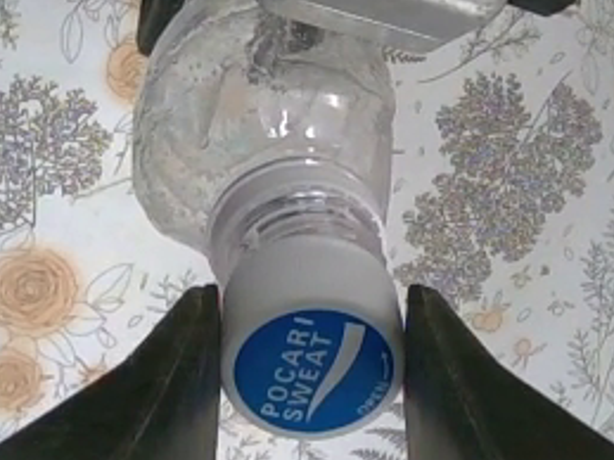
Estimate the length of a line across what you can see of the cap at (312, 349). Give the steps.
Physical size ≈ 3.1 cm
Edges: (312, 235), (312, 437)
Size in pixels = 437 - 235 = 202 px
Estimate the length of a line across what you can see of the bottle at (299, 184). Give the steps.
Physical size ≈ 5.2 cm
Edges: (136, 191), (390, 181)
Size in pixels = sqrt((390 - 136)^2 + (191 - 181)^2) = 254 px
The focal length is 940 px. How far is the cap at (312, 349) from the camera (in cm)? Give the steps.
Depth = focal length * physical size / size in pixels = 940 * 3.1 / 202 = 14.4 cm
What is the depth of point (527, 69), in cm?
44.9
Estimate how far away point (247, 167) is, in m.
0.17
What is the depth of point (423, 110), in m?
0.44
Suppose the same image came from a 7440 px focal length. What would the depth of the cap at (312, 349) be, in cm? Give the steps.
Depth = focal length * physical size / size in pixels = 7440 * 3.1 / 202 = 114.2 cm
